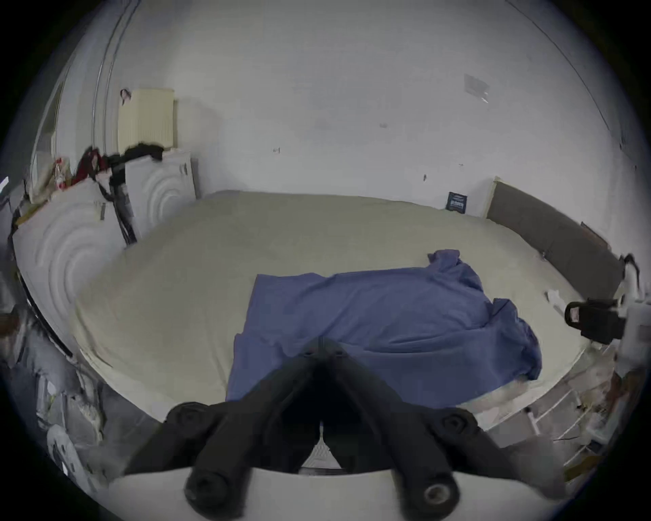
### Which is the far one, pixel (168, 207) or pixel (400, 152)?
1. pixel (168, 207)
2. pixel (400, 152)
2. pixel (400, 152)

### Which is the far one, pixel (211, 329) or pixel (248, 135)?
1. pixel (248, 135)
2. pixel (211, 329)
1. pixel (248, 135)

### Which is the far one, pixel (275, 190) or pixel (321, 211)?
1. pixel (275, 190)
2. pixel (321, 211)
1. pixel (275, 190)

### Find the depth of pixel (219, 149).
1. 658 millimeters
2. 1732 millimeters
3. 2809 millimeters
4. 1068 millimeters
4. 1068 millimeters

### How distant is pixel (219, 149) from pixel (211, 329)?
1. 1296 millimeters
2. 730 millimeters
1. 1296 millimeters

